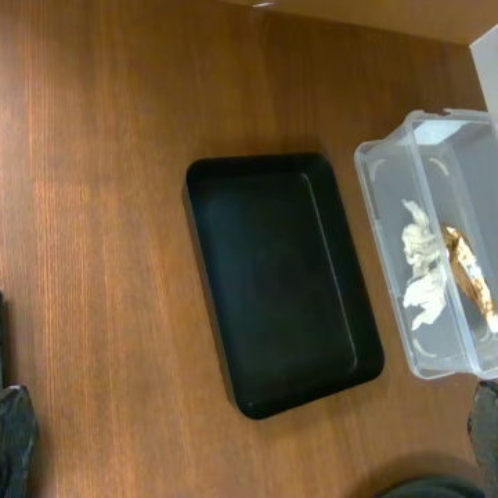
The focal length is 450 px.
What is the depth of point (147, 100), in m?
0.509
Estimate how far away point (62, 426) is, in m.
0.401
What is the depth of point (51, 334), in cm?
41.4
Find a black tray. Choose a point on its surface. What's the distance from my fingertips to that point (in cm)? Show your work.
Where the fingertips would meet: pixel (253, 408), depth ≈ 9.5 cm
Black tray: pixel (300, 346), depth ≈ 51.6 cm
Forward = object depth − fingertip depth = 51.6 − 9.5 = 42.1 cm
Right of the fingertips ≈ 5.0 cm
Down from the fingertips ≈ 7.8 cm
Total distance = √(forward² + right² + down²) = √(42.1² + 5.0² + 7.8²) = 43.1 cm
